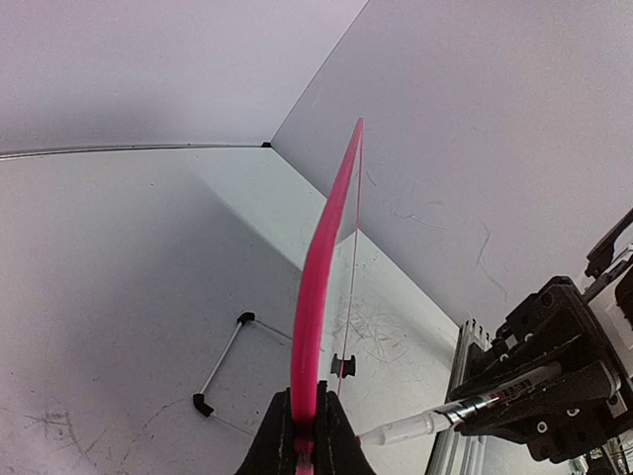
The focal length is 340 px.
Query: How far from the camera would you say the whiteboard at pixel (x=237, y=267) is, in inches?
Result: 19.1 inches
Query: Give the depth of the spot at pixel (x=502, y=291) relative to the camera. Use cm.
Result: 73.5 centimetres
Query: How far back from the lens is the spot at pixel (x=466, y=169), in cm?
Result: 73.7 centimetres
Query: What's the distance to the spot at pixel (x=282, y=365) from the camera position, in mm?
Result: 396 millimetres
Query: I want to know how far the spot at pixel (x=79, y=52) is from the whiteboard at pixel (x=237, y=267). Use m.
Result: 0.405 metres
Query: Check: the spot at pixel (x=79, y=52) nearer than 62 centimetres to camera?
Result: Yes
